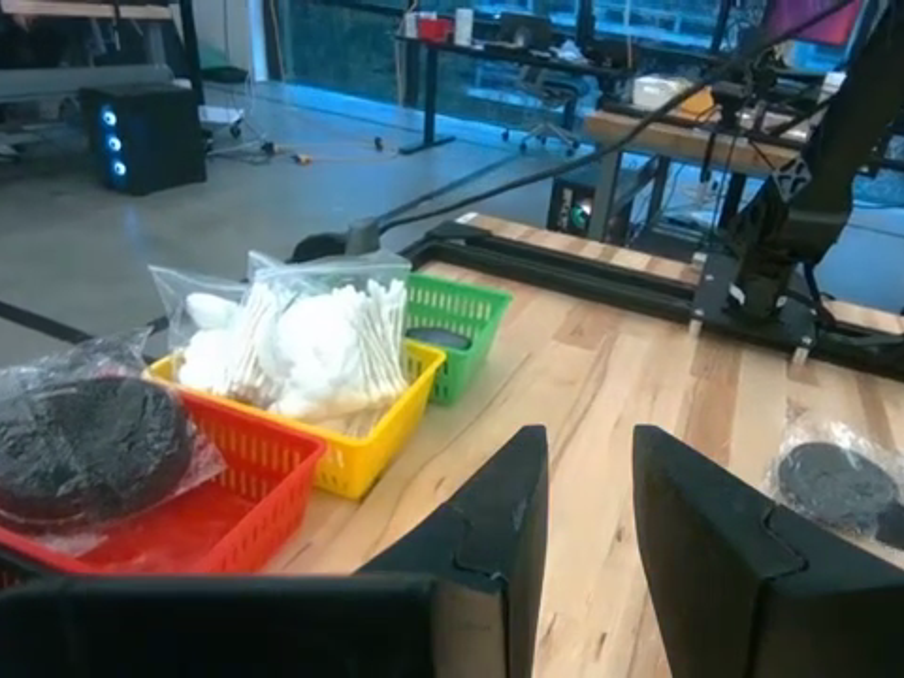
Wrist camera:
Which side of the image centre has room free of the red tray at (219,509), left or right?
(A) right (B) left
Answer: A
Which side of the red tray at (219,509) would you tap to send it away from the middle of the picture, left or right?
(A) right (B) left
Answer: A
